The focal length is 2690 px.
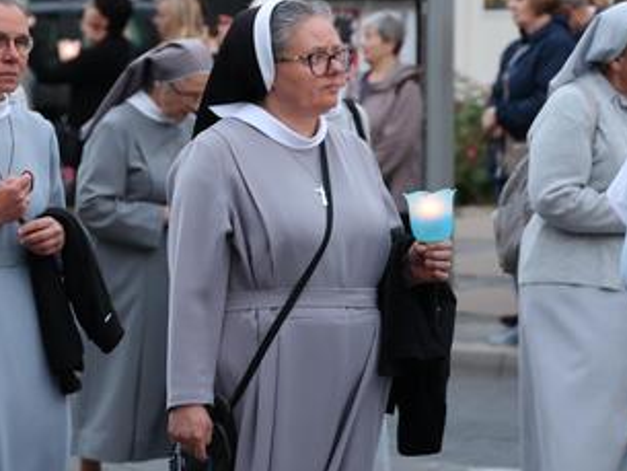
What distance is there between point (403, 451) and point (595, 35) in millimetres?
2658

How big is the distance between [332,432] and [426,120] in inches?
366

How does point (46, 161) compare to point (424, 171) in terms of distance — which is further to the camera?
point (424, 171)

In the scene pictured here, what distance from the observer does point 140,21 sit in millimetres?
23248

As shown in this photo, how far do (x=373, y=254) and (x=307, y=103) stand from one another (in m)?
0.41

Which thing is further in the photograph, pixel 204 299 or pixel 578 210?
pixel 578 210

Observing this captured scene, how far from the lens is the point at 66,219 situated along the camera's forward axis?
24.1ft

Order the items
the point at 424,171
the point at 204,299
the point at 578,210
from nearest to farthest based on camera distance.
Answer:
1. the point at 204,299
2. the point at 578,210
3. the point at 424,171

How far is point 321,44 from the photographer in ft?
21.6

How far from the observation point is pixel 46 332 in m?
7.30

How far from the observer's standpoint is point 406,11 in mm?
16231

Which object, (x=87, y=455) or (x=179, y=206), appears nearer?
(x=179, y=206)

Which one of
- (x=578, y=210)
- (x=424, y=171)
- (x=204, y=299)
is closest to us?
(x=204, y=299)

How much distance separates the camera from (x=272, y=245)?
257 inches

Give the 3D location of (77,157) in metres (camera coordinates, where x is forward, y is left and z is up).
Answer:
(16.86, 1.49, 0.49)

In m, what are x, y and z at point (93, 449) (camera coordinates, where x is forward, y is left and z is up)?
(10.24, 0.84, -0.82)

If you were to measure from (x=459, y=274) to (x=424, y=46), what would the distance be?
321cm

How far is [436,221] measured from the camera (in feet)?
20.4

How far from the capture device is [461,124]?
24.1 metres

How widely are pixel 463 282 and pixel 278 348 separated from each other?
1193 cm

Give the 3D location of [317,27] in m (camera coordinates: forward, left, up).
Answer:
(6.61, -0.01, 0.51)

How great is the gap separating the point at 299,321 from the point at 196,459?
1.38 feet

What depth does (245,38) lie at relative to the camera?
6642 mm
